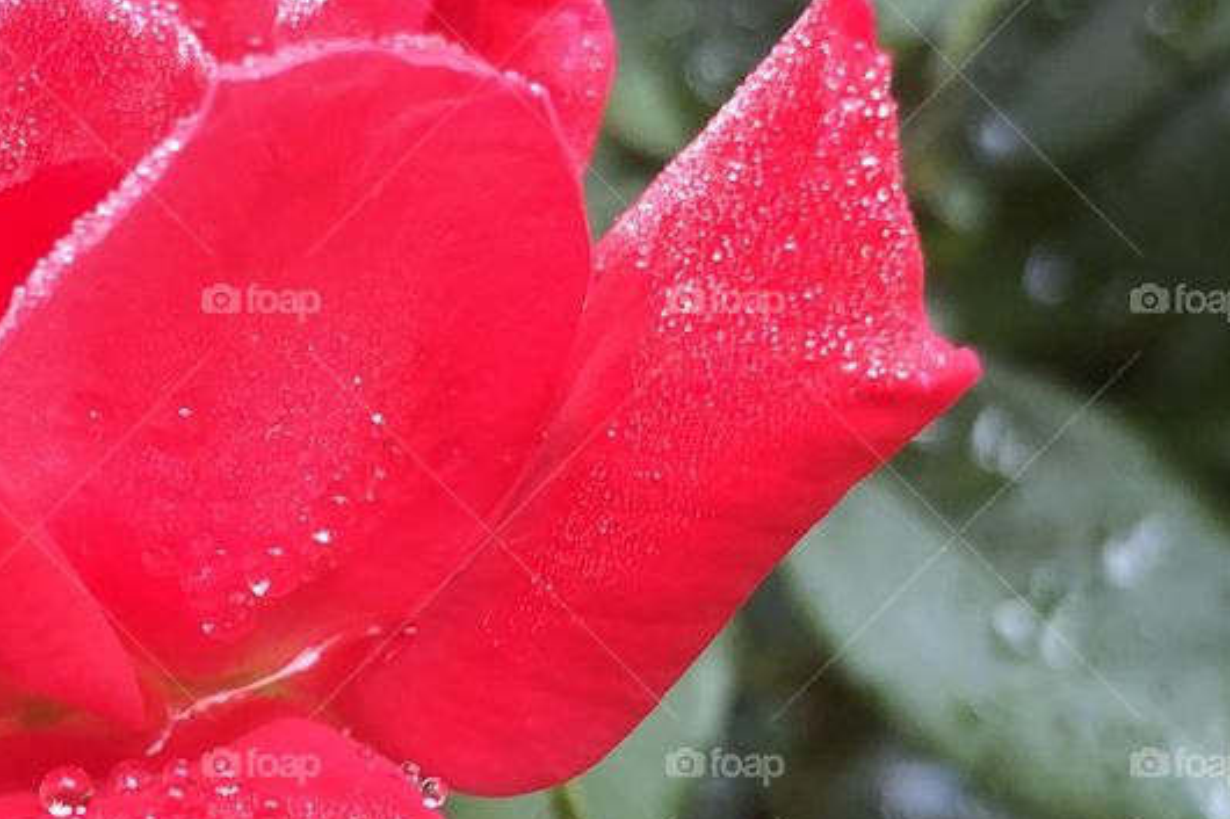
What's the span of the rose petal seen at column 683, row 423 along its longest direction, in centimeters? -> I'd put the rose petal seen at column 683, row 423 at 3.5 centimeters.
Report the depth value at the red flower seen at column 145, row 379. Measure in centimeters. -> Around 12.8 centimeters.
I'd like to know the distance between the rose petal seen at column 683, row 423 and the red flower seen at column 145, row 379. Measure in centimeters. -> Close to 2.3 centimeters.
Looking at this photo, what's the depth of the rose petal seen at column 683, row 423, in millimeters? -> The rose petal seen at column 683, row 423 sits about 132 millimeters away.
